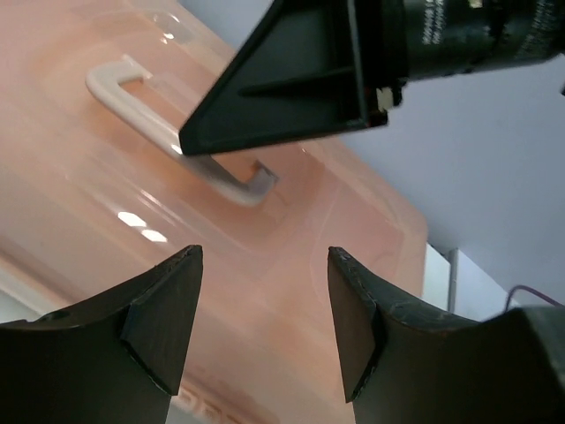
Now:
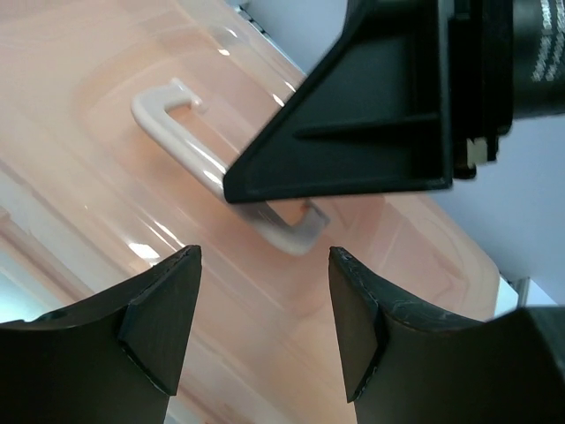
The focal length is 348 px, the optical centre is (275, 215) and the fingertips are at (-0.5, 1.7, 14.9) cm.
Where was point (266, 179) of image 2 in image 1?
[216, 133]
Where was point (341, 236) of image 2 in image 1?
[290, 192]
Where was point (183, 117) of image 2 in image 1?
[136, 90]
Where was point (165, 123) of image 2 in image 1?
[120, 95]
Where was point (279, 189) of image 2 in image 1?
[228, 141]
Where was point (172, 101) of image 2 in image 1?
[125, 76]
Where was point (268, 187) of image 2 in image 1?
[219, 140]
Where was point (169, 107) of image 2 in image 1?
[122, 81]
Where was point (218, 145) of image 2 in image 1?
[171, 113]
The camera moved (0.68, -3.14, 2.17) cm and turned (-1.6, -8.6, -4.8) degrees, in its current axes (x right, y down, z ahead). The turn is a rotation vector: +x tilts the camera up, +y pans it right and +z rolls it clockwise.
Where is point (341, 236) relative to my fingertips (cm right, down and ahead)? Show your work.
In image 1: (290, 192)
Lens distortion: small
Without the rotation = (290, 192) rotated by (1.6, 8.6, 4.8) degrees = (345, 185)
Parallax in y = 185 - 236 = -51 px
Pixels from centre = 185 - 215 = -30 px
Depth = (focal length * move down - pixels from centre * move ahead) / parallax = (348 * (-3.14) - (-30) * 2.17) / (-51) = (-1092.72 - (-65.1)) / (-51) = -1027.62 / (-51) = 20.1 cm
Right of the camera = (x - centre x) * depth / focal length = (341 - 275) * 20.1 / 348 = 3.8 cm
Down from the camera = (y - centre y) * depth / focal length = (236 - 215) * 20.1 / 348 = 1.2 cm
From the fingertips = (right, down, depth) - fingertips = (3.8, 1.2, 20.1) - (-0.5, 1.7, 14.9) = (4.3, -0.5, 5.2) cm
Between the fingers? no
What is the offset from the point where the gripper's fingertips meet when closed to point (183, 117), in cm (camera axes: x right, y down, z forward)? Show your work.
In image 1: (136, 90)
Lens distortion: small
Without the rotation = (136, 90) rotated by (1.6, 8.6, 4.8) degrees = (203, 76)
Parallax in y = 76 - 117 = -41 px
Pixels from centre = 76 - 215 = -139 px
Depth = (focal length * move down - pixels from centre * move ahead) / parallax = (348 * (-3.14) - (-139) * 2.17) / (-41) = (-1092.72 - (-301.63)) / (-41) = -791.09 / (-41) = 19.3 cm
Right of the camera = (x - centre x) * depth / focal length = (183 - 275) * 19.3 / 348 = -5.1 cm
Down from the camera = (y - centre y) * depth / focal length = (117 - 215) * 19.3 / 348 = -5.4 cm
From the fingertips = (right, down, depth) - fingertips = (-5.1, -5.4, 19.3) - (-0.5, 1.7, 14.9) = (-4.6, -7.1, 4.4) cm
Between the fingers? no
